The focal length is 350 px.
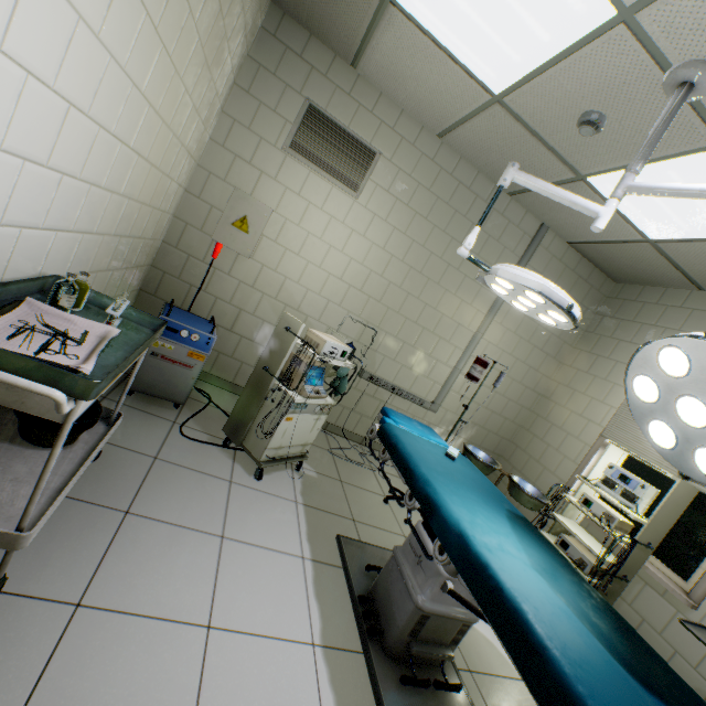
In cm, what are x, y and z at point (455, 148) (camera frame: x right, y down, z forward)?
(102, -205, 354)

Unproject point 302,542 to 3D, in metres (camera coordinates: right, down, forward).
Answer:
(-0.32, 1.20, 2.24)

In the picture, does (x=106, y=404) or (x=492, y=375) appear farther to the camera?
(x=492, y=375)

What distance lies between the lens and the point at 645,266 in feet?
12.3

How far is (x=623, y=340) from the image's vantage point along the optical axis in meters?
4.12

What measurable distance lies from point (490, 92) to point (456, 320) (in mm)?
2196

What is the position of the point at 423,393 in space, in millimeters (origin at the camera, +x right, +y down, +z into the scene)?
(858, 493, 4324)

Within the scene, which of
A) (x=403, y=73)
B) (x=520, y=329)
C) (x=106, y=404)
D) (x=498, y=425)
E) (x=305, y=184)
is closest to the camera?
(x=106, y=404)

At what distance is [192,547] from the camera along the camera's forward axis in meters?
1.80

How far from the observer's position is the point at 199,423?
289 centimetres

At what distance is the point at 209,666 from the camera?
1.36 meters

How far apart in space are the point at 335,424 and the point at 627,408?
124 inches

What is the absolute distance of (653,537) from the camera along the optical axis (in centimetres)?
285

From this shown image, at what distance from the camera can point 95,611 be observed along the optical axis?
1.33 metres

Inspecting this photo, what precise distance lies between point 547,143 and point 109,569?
387cm

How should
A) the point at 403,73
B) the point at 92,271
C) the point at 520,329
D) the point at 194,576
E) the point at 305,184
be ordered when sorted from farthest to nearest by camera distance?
the point at 520,329, the point at 305,184, the point at 403,73, the point at 92,271, the point at 194,576

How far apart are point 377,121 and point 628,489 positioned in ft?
13.0

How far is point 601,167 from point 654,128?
999 millimetres

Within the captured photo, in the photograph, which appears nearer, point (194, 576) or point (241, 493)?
point (194, 576)

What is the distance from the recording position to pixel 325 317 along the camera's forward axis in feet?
12.4

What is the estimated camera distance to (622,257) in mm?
3818

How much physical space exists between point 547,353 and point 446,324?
1.55 m

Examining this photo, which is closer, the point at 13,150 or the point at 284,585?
the point at 13,150
